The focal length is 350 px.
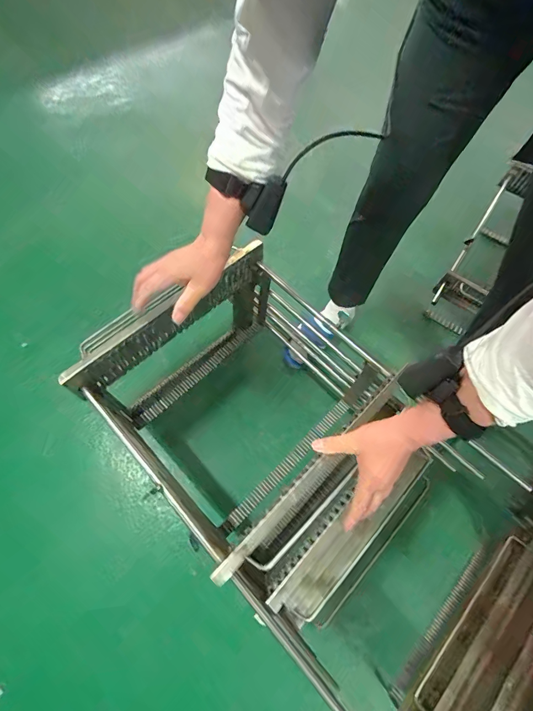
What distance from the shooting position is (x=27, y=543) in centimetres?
87.2

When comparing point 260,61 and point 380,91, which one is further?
point 380,91

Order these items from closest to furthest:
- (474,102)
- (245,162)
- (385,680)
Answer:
(245,162) → (474,102) → (385,680)

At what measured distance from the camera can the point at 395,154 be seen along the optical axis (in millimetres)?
607

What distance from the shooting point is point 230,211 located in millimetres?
476

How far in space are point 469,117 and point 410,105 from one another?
9.3 cm

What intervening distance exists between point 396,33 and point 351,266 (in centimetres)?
41.0

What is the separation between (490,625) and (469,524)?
30.7 cm

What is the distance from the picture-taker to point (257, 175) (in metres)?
0.421

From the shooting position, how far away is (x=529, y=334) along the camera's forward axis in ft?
1.036

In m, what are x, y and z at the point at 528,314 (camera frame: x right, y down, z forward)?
(0.245, -0.038, 0.323)

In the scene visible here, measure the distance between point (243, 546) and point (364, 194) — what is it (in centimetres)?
63.7

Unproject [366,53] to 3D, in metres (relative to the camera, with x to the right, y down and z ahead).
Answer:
(0.147, -0.444, 0.508)

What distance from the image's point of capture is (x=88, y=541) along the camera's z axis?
85.6 cm

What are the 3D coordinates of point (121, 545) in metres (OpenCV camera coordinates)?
(-0.367, 0.481, 0.876)

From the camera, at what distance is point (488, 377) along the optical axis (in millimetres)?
345

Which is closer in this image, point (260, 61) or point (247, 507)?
point (260, 61)

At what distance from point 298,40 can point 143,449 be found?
0.621 metres

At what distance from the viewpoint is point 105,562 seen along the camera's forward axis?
861 mm

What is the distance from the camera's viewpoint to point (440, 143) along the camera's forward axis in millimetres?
579

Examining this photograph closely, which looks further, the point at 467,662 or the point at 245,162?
the point at 467,662

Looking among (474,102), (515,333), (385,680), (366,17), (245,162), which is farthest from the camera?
(385,680)

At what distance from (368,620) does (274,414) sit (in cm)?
50.8
